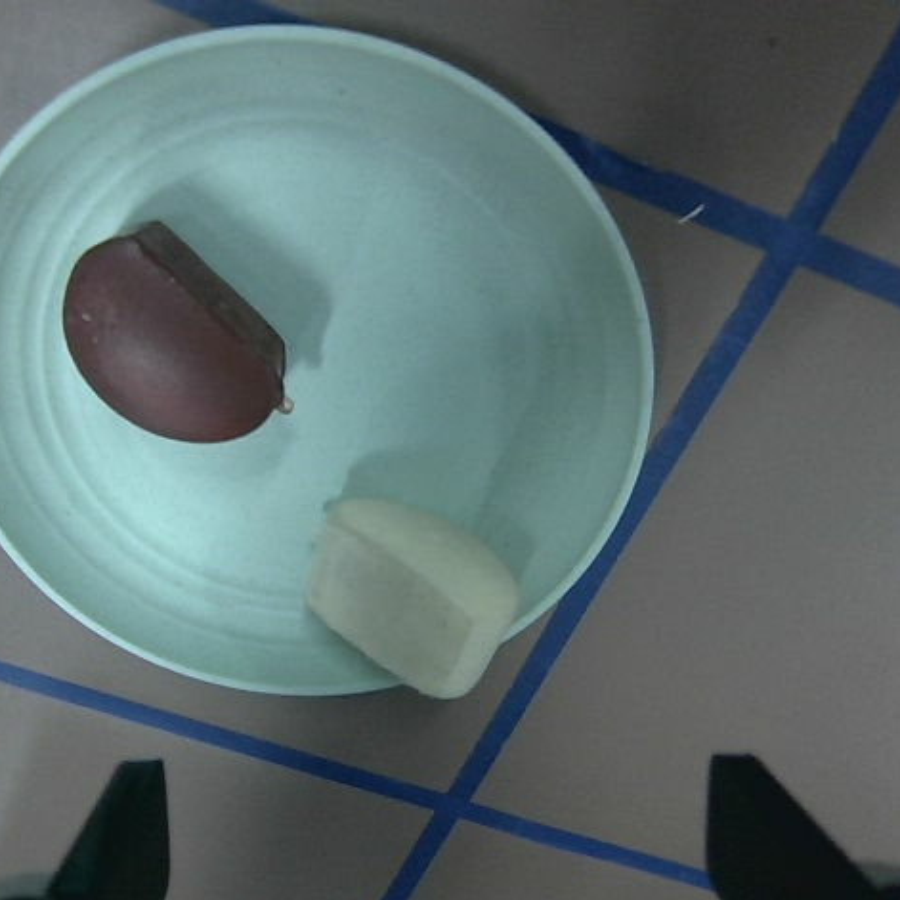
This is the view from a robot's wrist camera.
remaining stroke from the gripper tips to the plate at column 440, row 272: 10 cm.
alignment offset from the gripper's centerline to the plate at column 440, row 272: 1 cm right, 10 cm up.
